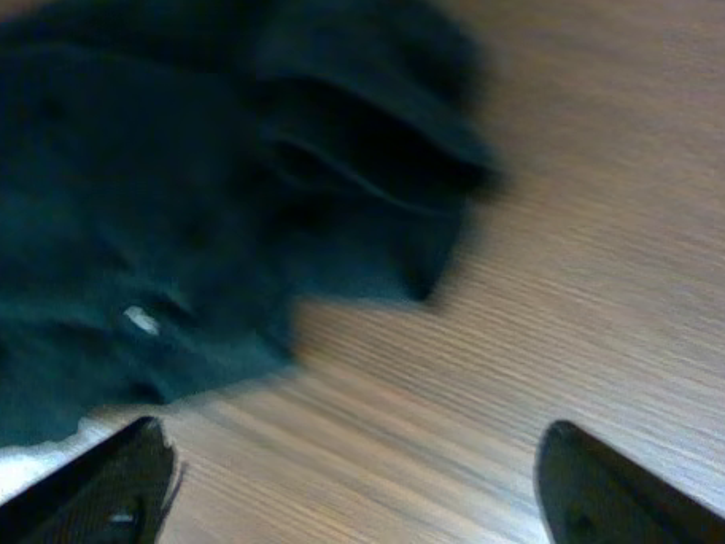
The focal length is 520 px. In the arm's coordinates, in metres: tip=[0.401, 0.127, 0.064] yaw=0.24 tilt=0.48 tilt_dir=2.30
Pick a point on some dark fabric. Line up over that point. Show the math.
Dark fabric: pixel (178, 155)
Going straight down, the gripper lands at: (407, 363)
Offset right in the picture ≈ -0.078 m
Offset up in the picture ≈ 0.068 m
Picture right, in the arm's axes = (cos(yaw), sin(yaw)) = (cos(0.24), sin(0.24)) = (0.971, 0.238)
Picture up, in the arm's axes = (-sin(yaw), cos(yaw)) = (-0.238, 0.971)
Move = offset right × picture right + offset up × picture up = -0.078 × (0.971, 0.238) + 0.068 × (-0.238, 0.971) = (-0.092, 0.047) m
Target = tip + move = (0.401, 0.127) + (-0.092, 0.047) = (0.309, 0.174) m
Length of the move = √((-0.092)² + 0.047²) = 0.103 m
Lined up already (within 0.02 m)? 0.103 ≥ 0.02, so no
